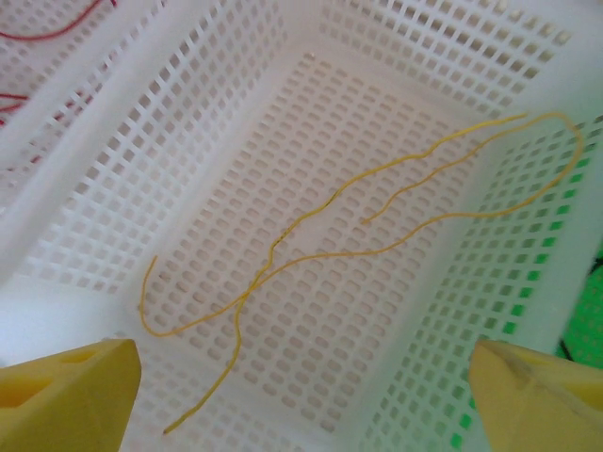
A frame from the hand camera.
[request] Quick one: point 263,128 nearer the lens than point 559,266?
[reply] No.
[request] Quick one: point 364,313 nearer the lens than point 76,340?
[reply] No.
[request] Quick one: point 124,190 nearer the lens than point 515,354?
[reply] No.
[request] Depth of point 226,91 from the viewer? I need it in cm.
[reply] About 28.0 centimeters.
